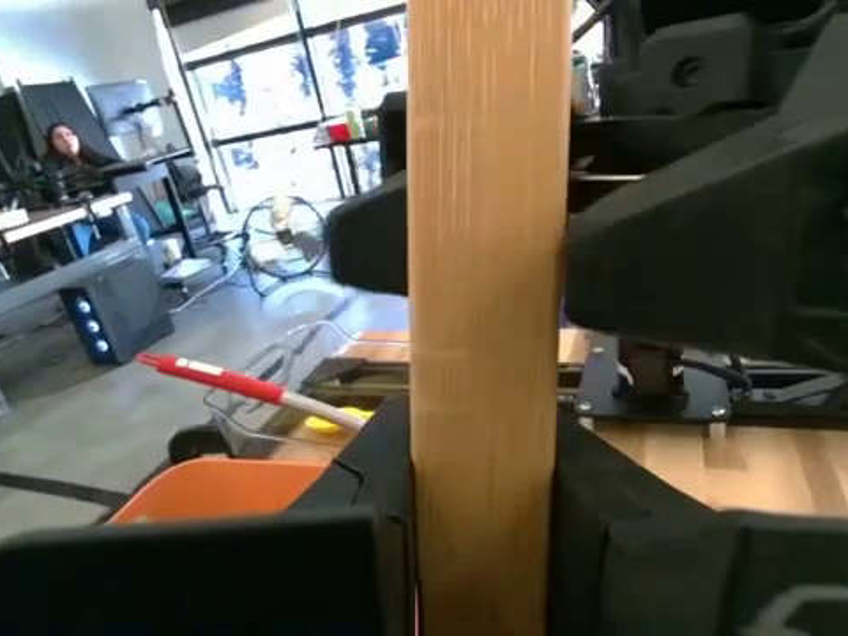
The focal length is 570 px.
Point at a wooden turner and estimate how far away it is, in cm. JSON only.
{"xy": [486, 265], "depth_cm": 7.4}
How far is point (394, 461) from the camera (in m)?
0.08
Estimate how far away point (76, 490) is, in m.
2.18
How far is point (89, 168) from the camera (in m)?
3.60
